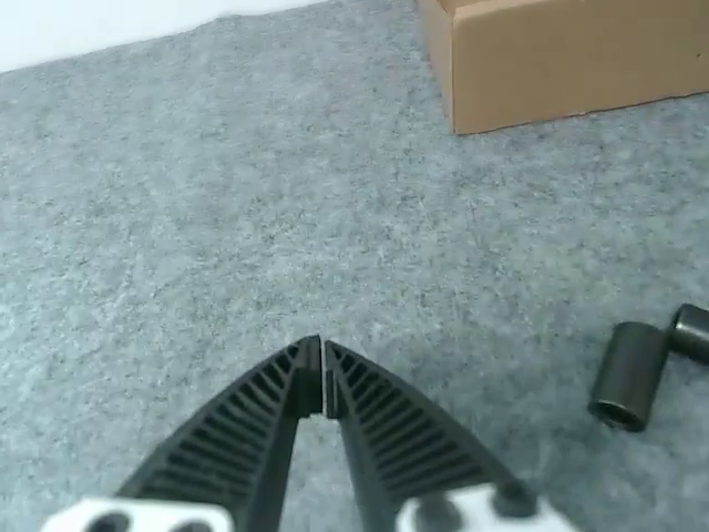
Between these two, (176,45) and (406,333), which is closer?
(406,333)

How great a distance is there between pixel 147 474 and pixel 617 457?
0.500ft

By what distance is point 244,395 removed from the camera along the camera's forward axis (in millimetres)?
103

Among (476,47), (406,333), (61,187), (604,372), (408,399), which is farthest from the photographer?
(61,187)

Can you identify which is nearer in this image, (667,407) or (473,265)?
(667,407)

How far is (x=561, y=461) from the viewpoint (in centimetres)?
17.0

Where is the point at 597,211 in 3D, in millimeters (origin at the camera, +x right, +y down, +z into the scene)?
(111, -25, 228)

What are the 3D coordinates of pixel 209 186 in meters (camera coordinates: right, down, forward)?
(-0.081, -0.045, 0.283)

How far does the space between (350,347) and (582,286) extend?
0.324 feet

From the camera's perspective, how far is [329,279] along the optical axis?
0.758 ft

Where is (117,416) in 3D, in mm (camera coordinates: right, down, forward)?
(-98, 62, 209)

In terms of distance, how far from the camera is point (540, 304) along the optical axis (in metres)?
0.205

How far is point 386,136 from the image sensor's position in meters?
0.283

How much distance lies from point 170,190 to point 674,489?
0.270 m

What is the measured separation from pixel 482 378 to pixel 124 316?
16.7 cm

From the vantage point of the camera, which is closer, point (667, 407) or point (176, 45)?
point (667, 407)

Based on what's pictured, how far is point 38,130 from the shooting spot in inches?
13.87

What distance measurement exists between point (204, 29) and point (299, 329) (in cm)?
29.6

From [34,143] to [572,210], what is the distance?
343 millimetres

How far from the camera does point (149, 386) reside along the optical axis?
21.5 cm

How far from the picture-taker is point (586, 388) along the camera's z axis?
0.597 ft

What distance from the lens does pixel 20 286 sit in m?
0.265

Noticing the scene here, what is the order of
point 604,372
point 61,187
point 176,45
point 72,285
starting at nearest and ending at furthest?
point 604,372
point 72,285
point 61,187
point 176,45
